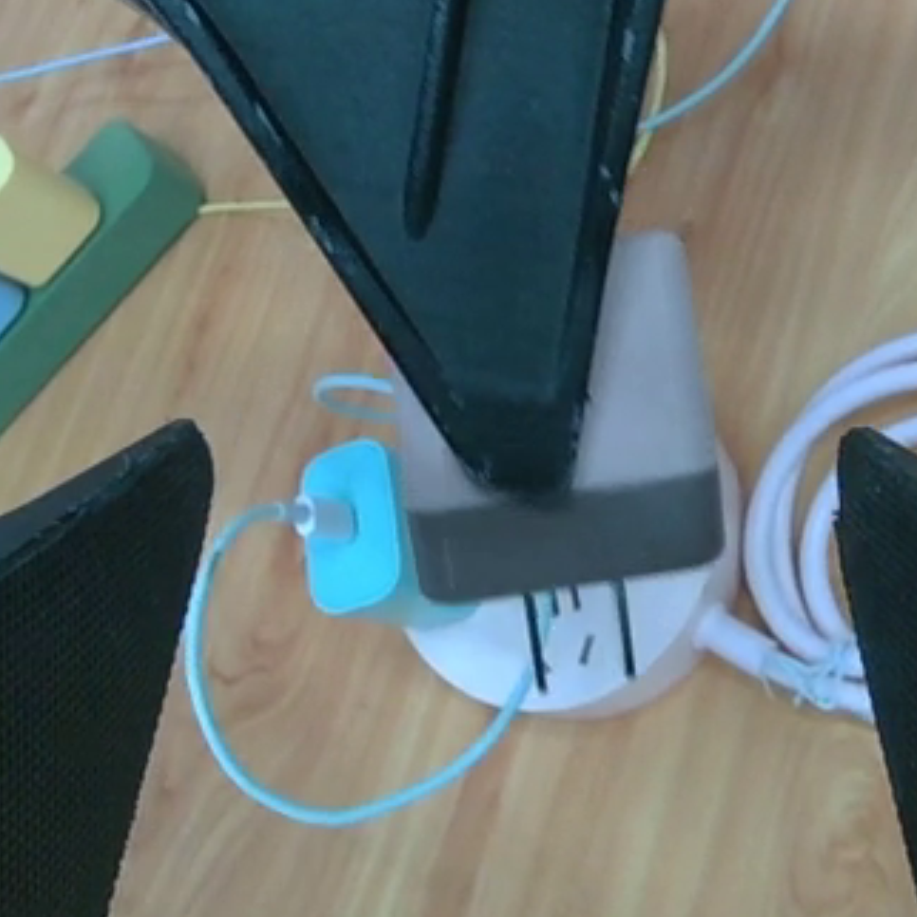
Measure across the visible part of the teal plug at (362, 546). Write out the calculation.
Real size ≈ 4.8 cm
Edge pixels: (317, 459), (403, 625)
Size in the image = sqrt((403 - 317)^2 + (625 - 459)^2) = 187 px
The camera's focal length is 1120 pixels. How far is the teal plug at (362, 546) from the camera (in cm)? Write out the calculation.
Distance from the camera = focal length * real size / size in the image = 1120 * 4.8 / 187 = 28.7 cm
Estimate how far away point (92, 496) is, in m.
0.119
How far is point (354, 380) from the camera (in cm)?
38.3
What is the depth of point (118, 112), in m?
0.496
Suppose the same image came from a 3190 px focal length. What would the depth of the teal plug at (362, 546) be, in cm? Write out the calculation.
Distance from the camera = focal length * real size / size in the image = 3190 * 4.8 / 187 = 81.9 cm
